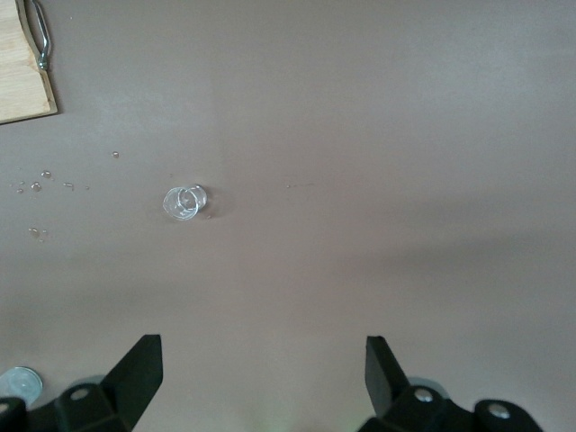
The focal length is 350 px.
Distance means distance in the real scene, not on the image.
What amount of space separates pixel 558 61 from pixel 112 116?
0.667 meters

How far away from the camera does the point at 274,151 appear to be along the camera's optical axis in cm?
53.6

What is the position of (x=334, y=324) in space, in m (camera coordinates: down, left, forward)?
(0.184, -0.075, 0.598)

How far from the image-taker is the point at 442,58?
50.5 cm

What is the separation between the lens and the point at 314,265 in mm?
575

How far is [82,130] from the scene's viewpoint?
532mm

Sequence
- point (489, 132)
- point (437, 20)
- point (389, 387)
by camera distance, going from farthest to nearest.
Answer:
point (489, 132)
point (437, 20)
point (389, 387)

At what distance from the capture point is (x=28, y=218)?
562mm

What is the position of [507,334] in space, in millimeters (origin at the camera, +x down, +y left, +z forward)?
(202, -376, 598)

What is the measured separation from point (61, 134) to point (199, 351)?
1.377 feet

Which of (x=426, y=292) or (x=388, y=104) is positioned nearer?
(x=388, y=104)

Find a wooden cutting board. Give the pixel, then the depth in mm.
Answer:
(22, 81), 499 mm

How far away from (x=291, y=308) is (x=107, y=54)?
485mm

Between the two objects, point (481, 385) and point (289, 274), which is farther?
point (481, 385)

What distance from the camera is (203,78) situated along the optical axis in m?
0.514

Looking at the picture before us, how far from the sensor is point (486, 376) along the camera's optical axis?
2.023ft

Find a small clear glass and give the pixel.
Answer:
(184,202)

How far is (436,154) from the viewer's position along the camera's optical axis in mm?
535

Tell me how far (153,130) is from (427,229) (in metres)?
0.458
